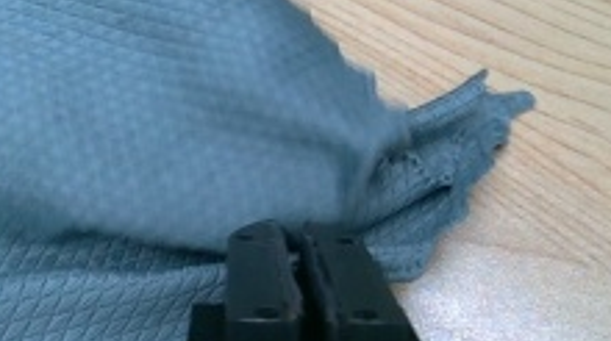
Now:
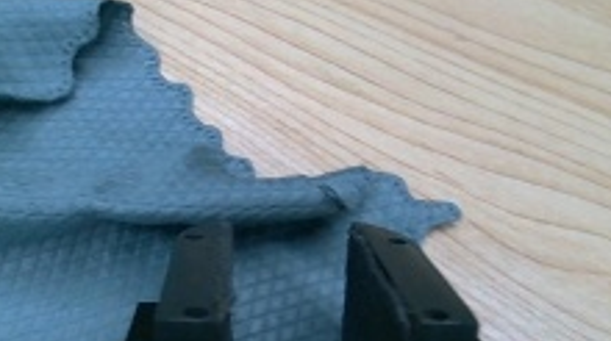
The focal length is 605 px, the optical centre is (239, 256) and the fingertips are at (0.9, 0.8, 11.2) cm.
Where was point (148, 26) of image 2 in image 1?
out of view
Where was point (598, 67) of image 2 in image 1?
out of view
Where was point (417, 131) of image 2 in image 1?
[553, 78]
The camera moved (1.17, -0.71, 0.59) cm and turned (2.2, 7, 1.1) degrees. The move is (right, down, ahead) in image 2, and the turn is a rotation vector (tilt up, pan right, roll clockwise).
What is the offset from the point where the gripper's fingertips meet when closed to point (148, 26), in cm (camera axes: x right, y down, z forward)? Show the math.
In image 1: out of view, so can't triangulate
Depth ≈ 14.6 cm
Right of the camera = (x − centre x) × depth / focal length = (148 − 239) × 14.6 / 605 = -2.2 cm
Down from the camera = (y − centre y) × depth / focal length = (26 − 256) × 14.6 / 605 = -5.6 cm
From the fingertips = (right, down, depth) − fingertips = (-2.2, -5.6, 14.6) − (0.9, 0.8, 11.2) = (-3.1, -6.4, 3.4) cm
If I closed now, would that point be between the fingertips? no
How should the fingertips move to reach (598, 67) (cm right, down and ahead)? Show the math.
In image 1: out of view, so can't triangulate
Depth ≈ 14.6 cm
Right of the camera = (x − centre x) × depth / focal length = (598 − 239) × 14.6 / 605 = 8.7 cm
Down from the camera = (y − centre y) × depth / focal length = (67 − 256) × 14.6 / 605 = -4.6 cm
From the fingertips = (right, down, depth) − fingertips = (8.7, -4.6, 14.6) − (0.9, 0.8, 11.2) = (7.8, -5.4, 3.4) cm
If I closed now, would that point be between the fingertips? no
